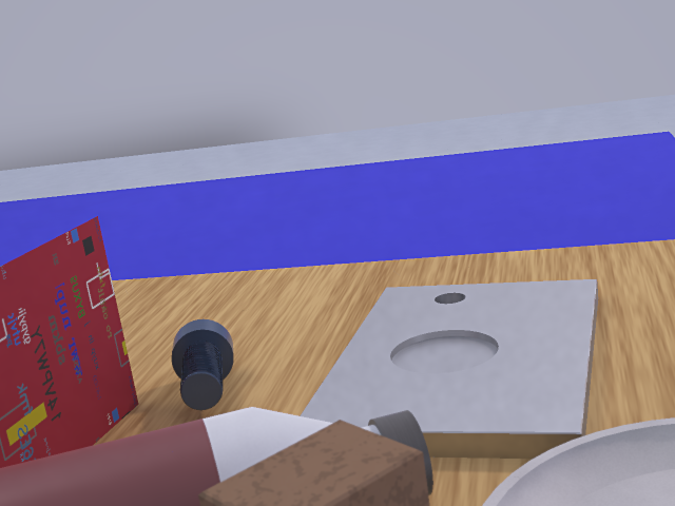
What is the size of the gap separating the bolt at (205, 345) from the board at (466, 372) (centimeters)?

4.4 centimeters.

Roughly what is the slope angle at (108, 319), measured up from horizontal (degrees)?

90 degrees.

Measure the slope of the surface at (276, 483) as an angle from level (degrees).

0 degrees.

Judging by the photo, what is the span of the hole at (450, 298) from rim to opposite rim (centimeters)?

1.7 centimeters.

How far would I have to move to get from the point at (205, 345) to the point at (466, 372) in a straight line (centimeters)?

13.1 centimeters.

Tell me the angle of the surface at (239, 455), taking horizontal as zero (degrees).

33 degrees.

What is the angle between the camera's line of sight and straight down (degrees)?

74 degrees.

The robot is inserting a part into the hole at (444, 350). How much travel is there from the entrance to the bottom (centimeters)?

0.3 centimeters.

